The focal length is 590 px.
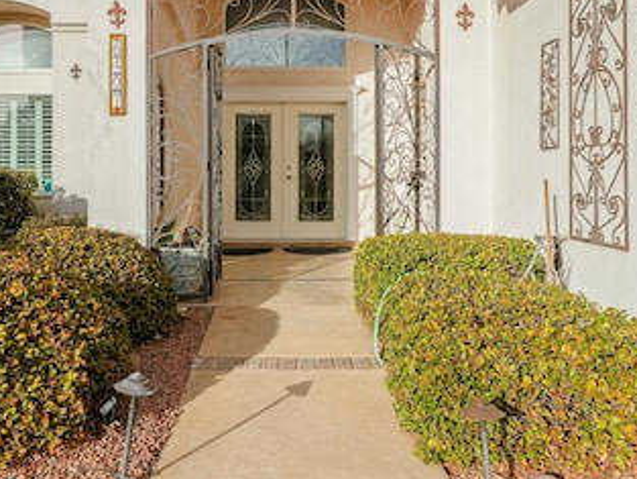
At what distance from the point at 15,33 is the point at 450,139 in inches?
286

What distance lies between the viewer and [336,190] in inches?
430

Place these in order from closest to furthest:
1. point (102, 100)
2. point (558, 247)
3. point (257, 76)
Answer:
point (558, 247) < point (102, 100) < point (257, 76)

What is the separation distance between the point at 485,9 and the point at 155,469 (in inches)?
232

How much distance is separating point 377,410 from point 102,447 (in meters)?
1.71

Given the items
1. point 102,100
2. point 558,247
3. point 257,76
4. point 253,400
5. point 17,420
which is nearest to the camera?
point 17,420

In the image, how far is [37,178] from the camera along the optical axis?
355 inches

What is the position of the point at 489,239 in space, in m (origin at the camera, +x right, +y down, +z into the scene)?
(1.62, -0.03, 5.77)

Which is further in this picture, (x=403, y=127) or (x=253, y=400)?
(x=403, y=127)

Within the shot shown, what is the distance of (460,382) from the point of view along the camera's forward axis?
127 inches

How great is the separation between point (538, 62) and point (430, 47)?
2.15 metres

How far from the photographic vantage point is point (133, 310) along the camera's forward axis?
5076 millimetres

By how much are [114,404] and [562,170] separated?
3.96 m

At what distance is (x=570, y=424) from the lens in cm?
325

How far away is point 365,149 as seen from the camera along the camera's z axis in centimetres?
1064

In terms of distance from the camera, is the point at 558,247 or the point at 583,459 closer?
the point at 583,459

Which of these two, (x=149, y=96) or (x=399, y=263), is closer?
(x=399, y=263)

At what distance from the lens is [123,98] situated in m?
6.52

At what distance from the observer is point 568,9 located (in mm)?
4872

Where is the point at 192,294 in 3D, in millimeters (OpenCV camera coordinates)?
(-1420, 587, 6628)

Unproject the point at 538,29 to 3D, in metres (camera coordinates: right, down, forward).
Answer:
(2.06, -1.99, 5.50)

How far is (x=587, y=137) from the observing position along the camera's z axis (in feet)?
15.3

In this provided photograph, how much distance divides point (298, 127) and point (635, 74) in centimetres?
729
